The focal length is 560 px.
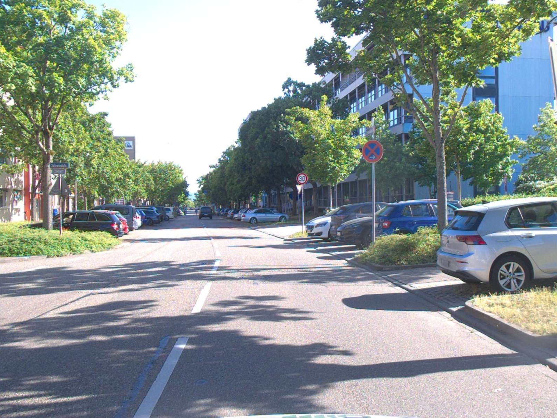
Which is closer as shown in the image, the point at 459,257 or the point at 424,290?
the point at 459,257

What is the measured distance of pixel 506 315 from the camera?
23.5 ft

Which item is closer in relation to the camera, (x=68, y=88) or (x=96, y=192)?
(x=68, y=88)

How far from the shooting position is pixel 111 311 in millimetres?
8340

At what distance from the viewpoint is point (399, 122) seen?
5676 cm

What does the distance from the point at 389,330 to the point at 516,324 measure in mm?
1509

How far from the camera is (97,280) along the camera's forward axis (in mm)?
12155

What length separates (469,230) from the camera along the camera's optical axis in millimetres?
9067

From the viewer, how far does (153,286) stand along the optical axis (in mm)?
11053

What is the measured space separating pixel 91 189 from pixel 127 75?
171 ft

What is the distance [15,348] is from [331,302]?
4653 millimetres

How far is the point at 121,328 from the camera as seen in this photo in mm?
7264

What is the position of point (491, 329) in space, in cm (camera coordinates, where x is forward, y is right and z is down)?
(698, 268, 145)

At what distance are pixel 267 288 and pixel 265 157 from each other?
38.6 metres

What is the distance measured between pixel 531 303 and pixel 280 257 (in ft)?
31.6

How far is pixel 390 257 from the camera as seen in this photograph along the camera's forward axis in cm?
1388

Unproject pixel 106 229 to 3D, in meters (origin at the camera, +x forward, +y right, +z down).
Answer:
(25.55, -7.75, 0.88)

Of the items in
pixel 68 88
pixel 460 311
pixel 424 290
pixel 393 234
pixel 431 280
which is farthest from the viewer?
pixel 68 88

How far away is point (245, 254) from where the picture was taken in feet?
59.0

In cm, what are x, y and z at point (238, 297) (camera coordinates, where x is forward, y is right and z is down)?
(949, -67, 142)

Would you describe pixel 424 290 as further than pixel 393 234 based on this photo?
No

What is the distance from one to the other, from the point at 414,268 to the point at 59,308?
772cm

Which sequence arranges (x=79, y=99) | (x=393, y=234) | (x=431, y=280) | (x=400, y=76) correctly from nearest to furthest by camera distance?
(x=431, y=280) → (x=400, y=76) → (x=393, y=234) → (x=79, y=99)
